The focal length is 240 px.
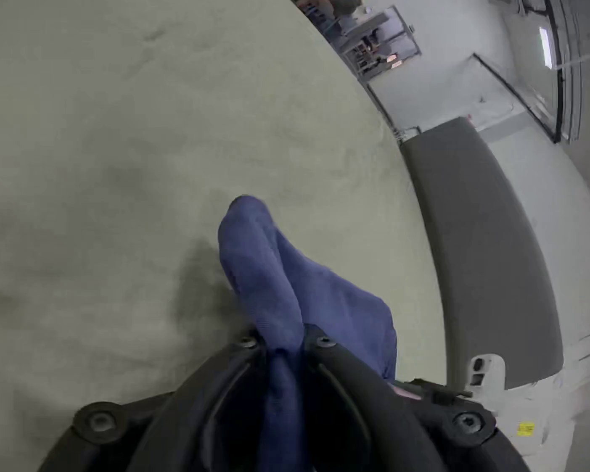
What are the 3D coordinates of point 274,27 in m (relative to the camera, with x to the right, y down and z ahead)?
(-0.039, -0.460, 0.393)

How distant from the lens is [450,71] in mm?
5201

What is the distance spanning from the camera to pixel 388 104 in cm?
671.6

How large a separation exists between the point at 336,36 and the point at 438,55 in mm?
3399

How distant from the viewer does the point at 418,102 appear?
21.150 ft

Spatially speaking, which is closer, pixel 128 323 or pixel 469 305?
pixel 128 323

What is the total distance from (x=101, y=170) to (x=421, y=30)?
7.899 m

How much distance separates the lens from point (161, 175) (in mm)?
132

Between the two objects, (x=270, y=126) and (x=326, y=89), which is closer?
(x=270, y=126)

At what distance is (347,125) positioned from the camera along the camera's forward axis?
0.505 meters

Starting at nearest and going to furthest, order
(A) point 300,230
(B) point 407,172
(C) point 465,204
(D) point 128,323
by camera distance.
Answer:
(D) point 128,323
(A) point 300,230
(C) point 465,204
(B) point 407,172

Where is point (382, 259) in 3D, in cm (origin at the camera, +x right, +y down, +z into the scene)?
(15.0, 4.2, 39.6)

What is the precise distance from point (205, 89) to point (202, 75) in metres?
0.021

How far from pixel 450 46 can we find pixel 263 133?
824.3 cm

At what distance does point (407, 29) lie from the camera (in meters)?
4.421

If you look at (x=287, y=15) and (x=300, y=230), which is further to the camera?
(x=287, y=15)

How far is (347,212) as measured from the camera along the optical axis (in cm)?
33.6

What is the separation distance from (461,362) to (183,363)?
1.024 m

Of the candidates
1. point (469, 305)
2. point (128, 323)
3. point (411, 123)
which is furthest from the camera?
point (411, 123)

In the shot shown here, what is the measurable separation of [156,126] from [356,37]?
7.372 metres

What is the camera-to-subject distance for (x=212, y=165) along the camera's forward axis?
167 mm

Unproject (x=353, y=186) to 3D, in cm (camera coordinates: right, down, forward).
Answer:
(9.9, -8.2, 39.2)

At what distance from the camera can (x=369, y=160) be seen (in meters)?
0.555
